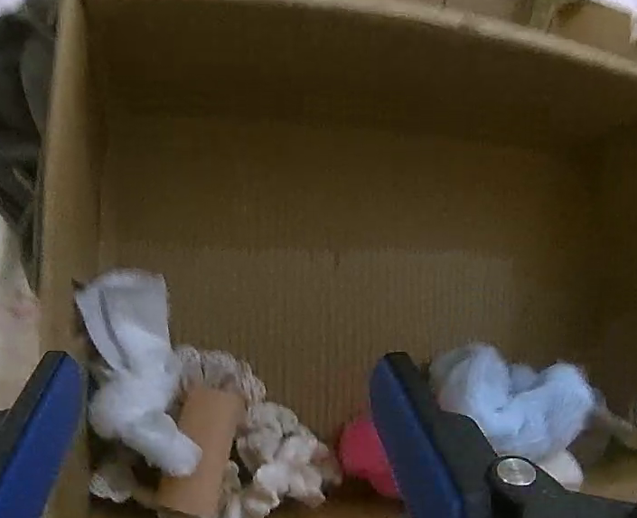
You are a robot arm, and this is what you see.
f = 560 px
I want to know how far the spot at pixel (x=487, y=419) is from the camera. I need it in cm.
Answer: 19.5
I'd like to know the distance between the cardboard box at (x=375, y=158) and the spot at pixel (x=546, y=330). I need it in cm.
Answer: 13.1
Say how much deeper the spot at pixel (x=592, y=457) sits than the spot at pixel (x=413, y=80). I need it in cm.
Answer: 4.2
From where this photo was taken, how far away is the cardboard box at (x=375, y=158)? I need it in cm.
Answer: 25.8
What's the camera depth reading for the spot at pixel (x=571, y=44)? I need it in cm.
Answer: 17.7
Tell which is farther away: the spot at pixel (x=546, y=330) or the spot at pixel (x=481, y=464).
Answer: spot at pixel (x=546, y=330)
